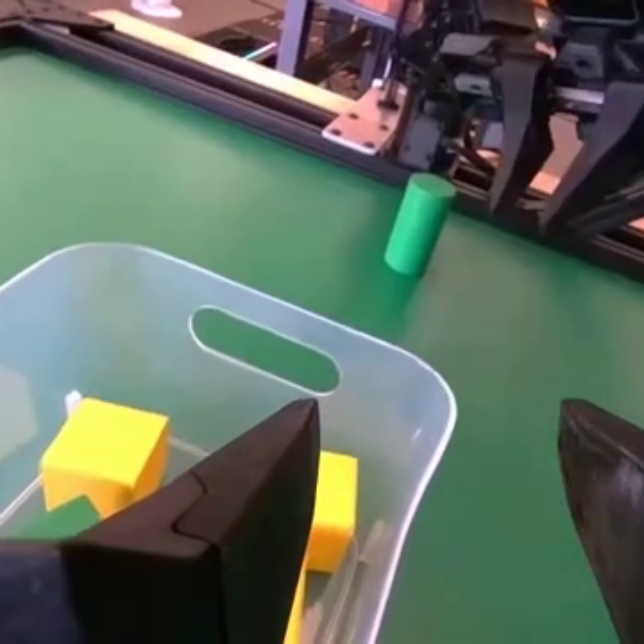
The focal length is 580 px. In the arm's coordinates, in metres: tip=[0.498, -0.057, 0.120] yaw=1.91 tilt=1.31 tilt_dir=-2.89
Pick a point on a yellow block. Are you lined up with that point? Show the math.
Yellow block: at (335, 516)
Spot straight below the gripper: (358, 607)
Offset right in the image ≈ -0.005 m
Offset up in the image ≈ 0.041 m
Image right, in the arm's axes = (cos(yaw), sin(yaw)) = (cos(1.91), sin(1.91)) = (-0.333, 0.943)
Image up, in the arm's axes = (-sin(yaw), cos(yaw)) = (-0.943, -0.333)
Move = offset right × image right + offset up × image up = -0.005 × (-0.333, 0.943) + 0.041 × (-0.943, -0.333) = (-0.037, -0.018) m
Target = tip + move = (0.498, -0.057) + (-0.037, -0.018) = (0.461, -0.075) m
Length of the move = √((-0.037)² + (-0.018)²) = 0.041 m
Lined up (within 0.02 m)? 0.041 ≥ 0.02, so no
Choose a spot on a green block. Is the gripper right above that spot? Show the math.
Green block: at (76, 516)
Spot straight below the gripper: (358, 607)
Offset right in the image ≈ -0.079 m
Offset up in the image ≈ 0.025 m
Image right, in the arm's axes = (cos(yaw), sin(yaw)) = (cos(1.91), sin(1.91)) = (-0.333, 0.943)
Image up, in the arm's axes = (-sin(yaw), cos(yaw)) = (-0.943, -0.333)
Move = offset right × image right + offset up × image up = -0.079 × (-0.333, 0.943) + 0.025 × (-0.943, -0.333) = (0.003, -0.083) m
Target = tip + move = (0.498, -0.057) + (0.003, -0.083) = (0.501, -0.140) m
Length of the move = √(0.003² + (-0.083)²) = 0.083 m
Lined up (within 0.02 m)? 0.083 ≥ 0.02, so no
